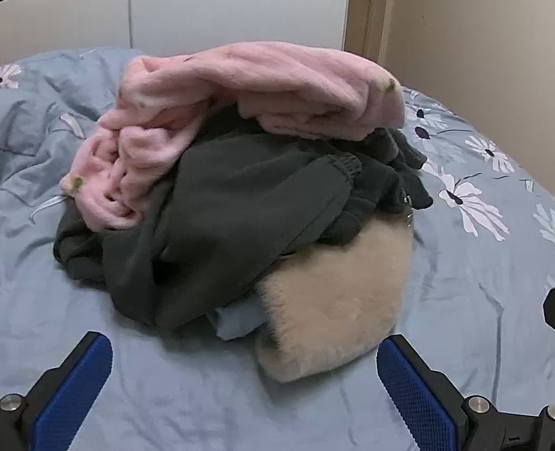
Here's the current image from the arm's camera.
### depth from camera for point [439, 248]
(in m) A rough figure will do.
0.38 metres

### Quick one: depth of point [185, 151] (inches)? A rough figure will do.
11 inches

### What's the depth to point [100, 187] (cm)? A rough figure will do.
28 centimetres

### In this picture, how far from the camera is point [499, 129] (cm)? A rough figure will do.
166 centimetres

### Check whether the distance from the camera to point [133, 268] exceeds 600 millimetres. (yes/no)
No

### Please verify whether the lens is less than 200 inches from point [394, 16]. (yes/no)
Yes

